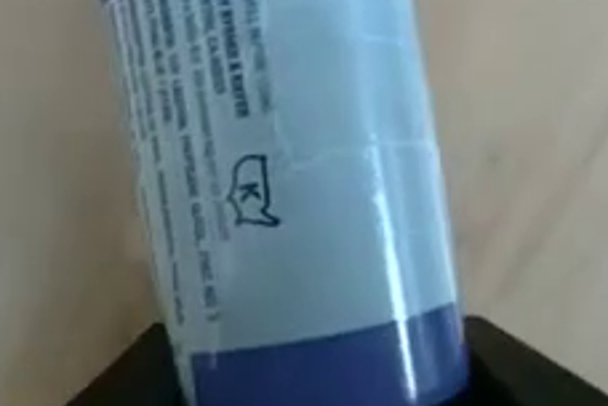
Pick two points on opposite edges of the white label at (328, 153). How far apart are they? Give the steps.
Real size ≈ 3.1 cm
Endpoints: (137, 186), (434, 135)
Size in pixels = √((434 - 137)² + (186 - 135)²) = 301 px
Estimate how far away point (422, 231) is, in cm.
8.5
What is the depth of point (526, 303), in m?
0.14
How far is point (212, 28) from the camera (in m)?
0.08
